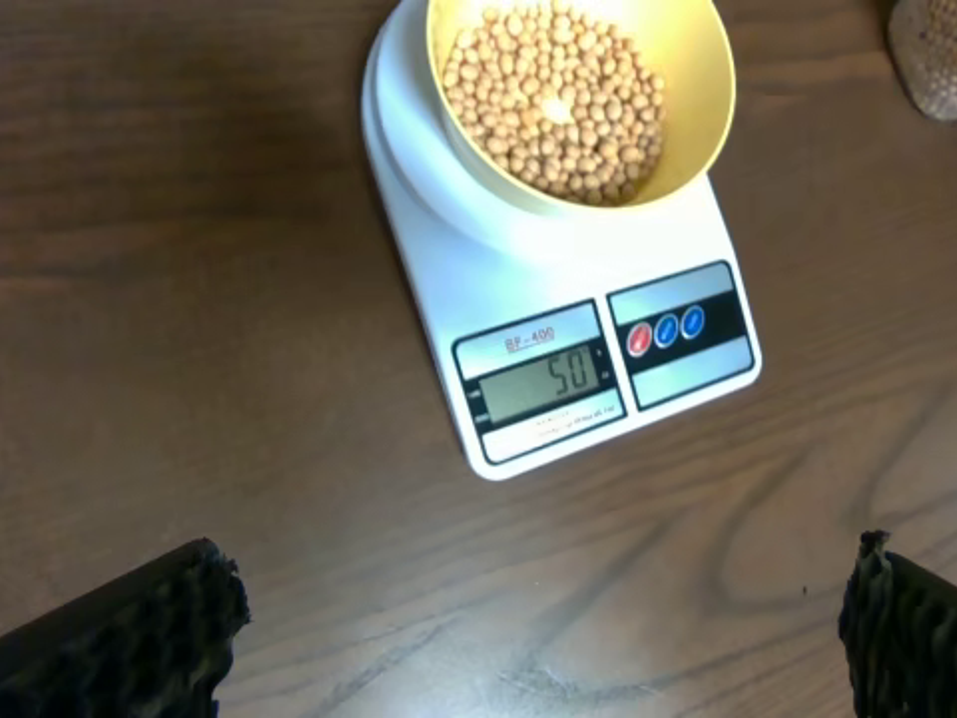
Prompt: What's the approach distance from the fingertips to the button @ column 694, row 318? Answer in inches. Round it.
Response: 8 inches

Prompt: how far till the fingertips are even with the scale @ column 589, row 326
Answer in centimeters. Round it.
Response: 19 centimeters

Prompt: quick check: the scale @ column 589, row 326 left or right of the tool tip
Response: right

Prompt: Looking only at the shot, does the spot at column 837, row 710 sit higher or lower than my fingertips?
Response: lower

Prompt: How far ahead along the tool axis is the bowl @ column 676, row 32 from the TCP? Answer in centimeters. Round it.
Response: 23 centimeters

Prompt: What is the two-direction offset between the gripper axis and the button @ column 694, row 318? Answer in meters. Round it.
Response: right 0.07 meters, down 0.04 meters

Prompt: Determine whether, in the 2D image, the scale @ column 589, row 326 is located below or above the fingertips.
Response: above

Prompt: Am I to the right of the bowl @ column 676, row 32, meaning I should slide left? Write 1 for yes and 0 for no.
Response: 0

